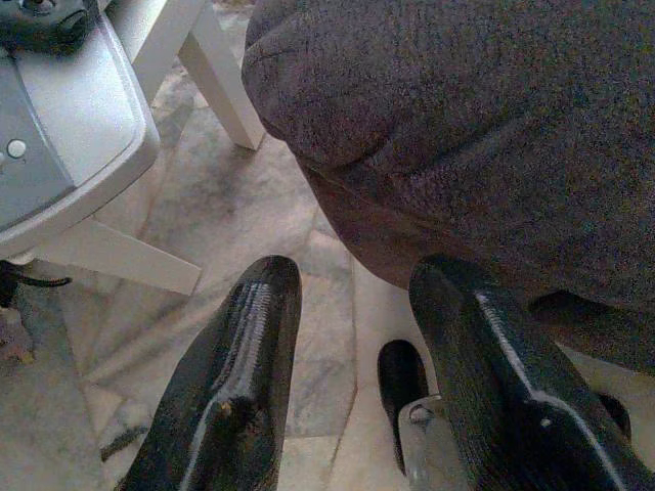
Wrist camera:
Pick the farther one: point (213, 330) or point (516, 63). Point (516, 63)
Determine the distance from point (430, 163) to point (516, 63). About 3.5 centimetres
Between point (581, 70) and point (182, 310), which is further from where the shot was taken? Point (182, 310)
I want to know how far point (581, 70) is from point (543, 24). About 1.4 centimetres
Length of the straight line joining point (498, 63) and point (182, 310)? About 67.4 centimetres
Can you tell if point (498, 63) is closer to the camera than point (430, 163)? Yep
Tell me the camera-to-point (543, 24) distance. About 9.9 centimetres
